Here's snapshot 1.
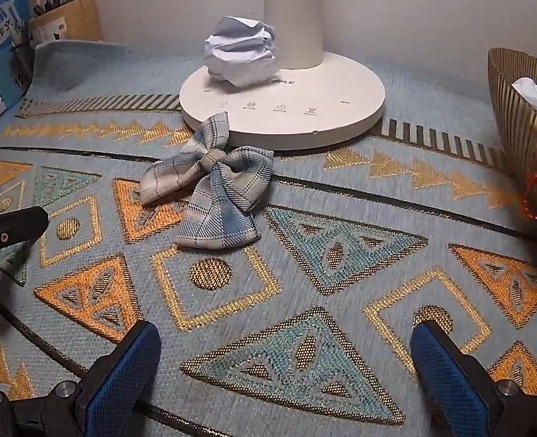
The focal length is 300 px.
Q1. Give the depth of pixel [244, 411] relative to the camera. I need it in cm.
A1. 9.2 centimetres.

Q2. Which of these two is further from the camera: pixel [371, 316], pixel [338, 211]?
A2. Pixel [338, 211], I'd say.

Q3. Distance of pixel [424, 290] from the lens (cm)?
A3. Maybe 11.8 centimetres.

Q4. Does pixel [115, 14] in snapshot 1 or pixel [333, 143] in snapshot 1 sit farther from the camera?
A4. Pixel [115, 14] in snapshot 1 is further.

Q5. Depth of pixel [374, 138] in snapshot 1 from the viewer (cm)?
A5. Pixel [374, 138] in snapshot 1 sits about 18.6 centimetres away.

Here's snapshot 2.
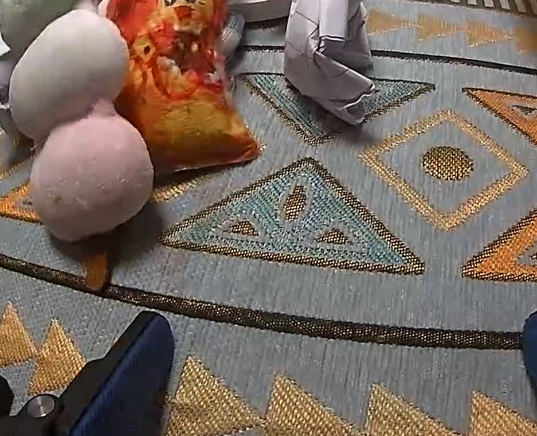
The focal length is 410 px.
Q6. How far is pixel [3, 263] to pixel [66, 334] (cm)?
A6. Around 5.1 centimetres, point to point.

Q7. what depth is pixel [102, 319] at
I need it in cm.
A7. Pixel [102, 319] sits about 12.8 centimetres away.

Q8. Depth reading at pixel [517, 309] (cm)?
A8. Maybe 10.6 centimetres.

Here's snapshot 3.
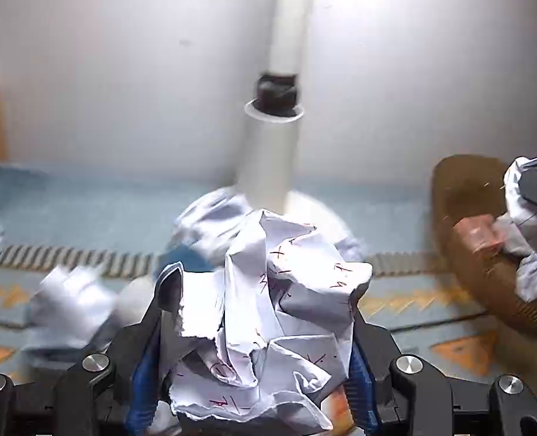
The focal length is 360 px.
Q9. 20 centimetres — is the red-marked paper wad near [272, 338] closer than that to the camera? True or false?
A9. true

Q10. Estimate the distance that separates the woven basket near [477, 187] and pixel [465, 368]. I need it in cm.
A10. I'd say 21.6 centimetres.

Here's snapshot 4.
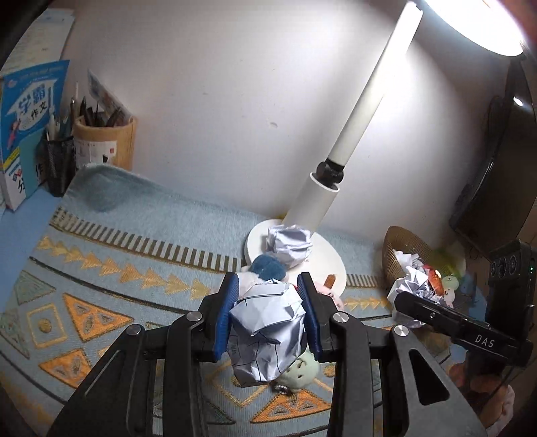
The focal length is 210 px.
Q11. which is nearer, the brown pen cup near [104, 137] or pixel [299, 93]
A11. I'd say the brown pen cup near [104, 137].

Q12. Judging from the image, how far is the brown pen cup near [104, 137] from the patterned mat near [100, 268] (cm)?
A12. Somewhere around 14.2 centimetres.

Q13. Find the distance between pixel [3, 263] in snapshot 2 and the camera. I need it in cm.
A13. Its depth is about 14.8 centimetres.

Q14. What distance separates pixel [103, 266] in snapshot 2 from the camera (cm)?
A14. It's about 13.9 centimetres away.

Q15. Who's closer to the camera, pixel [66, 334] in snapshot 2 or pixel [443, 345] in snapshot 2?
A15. Pixel [443, 345] in snapshot 2 sits closer.

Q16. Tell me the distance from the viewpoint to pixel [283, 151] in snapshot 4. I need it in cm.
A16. Pixel [283, 151] in snapshot 4 sits about 28.1 centimetres away.

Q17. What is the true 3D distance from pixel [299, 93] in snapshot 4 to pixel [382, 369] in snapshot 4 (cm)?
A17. They're about 28.7 centimetres apart.

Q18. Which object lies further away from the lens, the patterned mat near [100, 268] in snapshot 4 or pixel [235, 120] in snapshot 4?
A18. Pixel [235, 120] in snapshot 4 is deeper.

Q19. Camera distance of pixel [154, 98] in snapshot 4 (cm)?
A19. It's roughly 20.8 centimetres from the lens.

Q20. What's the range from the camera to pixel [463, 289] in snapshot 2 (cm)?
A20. Around 11.4 centimetres.

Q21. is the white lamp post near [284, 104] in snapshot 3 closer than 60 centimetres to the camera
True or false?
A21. true

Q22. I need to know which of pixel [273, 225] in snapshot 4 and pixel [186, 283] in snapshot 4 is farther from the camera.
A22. Pixel [273, 225] in snapshot 4 is further away.

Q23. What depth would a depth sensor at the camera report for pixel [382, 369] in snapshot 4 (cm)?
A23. 5.8 centimetres from the camera.

